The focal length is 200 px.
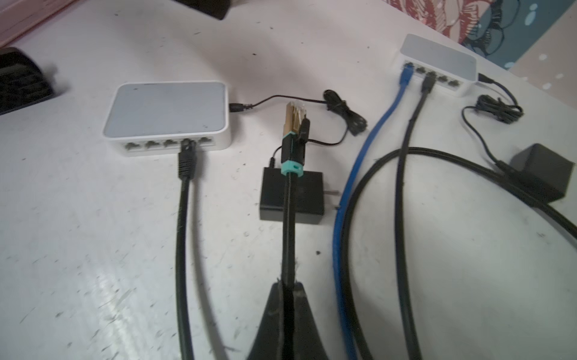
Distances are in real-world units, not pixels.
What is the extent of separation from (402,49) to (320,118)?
0.16 m

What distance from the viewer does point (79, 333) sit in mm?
123

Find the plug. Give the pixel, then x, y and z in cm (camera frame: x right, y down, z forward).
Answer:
[293,137], at (0.3, -2.1, 11.6)

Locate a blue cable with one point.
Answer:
(362, 151)

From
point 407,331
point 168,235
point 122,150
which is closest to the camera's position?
point 407,331

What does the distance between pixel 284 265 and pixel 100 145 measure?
0.21 m

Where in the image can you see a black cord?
[288,237]

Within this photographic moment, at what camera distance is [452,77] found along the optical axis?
26.1cm

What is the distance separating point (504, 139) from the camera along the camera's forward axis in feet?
0.79

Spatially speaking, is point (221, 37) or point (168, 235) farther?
point (221, 37)

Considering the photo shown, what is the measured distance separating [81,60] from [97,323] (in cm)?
27.4

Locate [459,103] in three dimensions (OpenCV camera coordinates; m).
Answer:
(0.226, -0.091, 0.266)

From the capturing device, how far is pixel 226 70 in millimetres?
255

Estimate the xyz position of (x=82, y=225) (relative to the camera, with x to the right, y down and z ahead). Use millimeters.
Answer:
(-155, 34, 152)

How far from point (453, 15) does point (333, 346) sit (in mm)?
524

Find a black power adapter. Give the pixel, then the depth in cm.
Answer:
(312,199), 15.1 cm

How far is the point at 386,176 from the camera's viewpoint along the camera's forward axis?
0.20 metres

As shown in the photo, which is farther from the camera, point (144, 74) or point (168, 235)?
point (144, 74)

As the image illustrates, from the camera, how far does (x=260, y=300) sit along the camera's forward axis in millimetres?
139

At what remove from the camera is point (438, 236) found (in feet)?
0.57

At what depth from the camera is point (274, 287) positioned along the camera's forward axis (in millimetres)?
88
